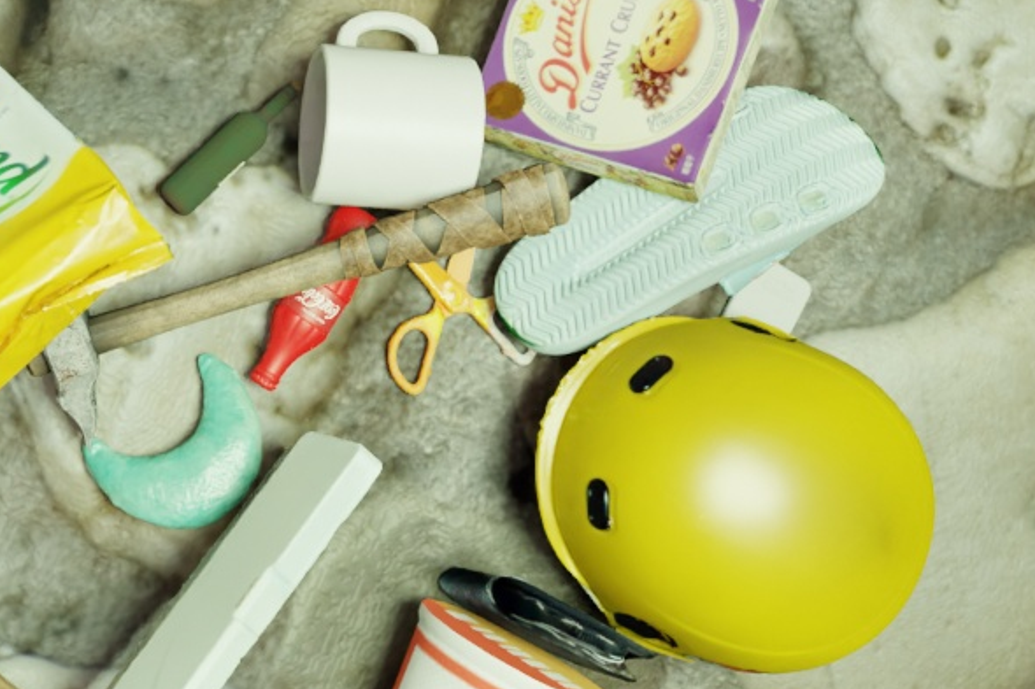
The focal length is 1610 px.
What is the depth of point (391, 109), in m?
0.895
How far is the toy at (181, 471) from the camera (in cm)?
94.5
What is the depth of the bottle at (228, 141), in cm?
95.2
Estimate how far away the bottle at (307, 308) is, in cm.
95.4
